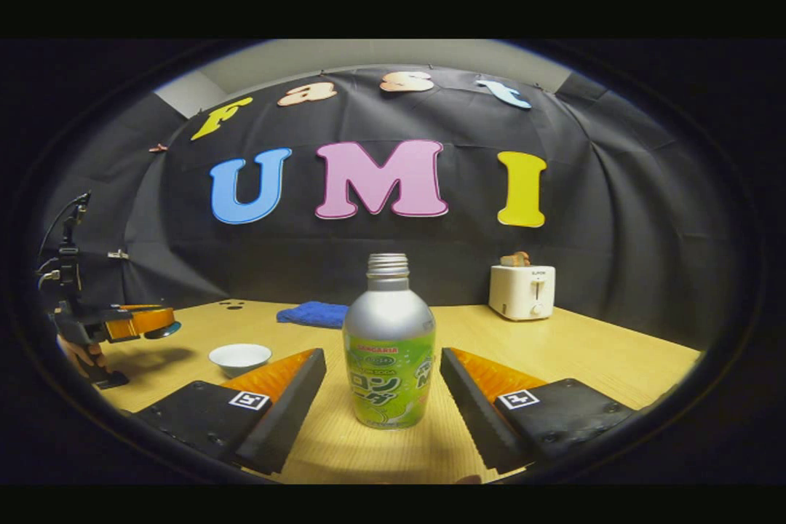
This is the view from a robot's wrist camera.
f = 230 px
Prompt: What's the minimum gripper opening that fits around the bottle?
Options: 9 cm | 6 cm
Response: 6 cm

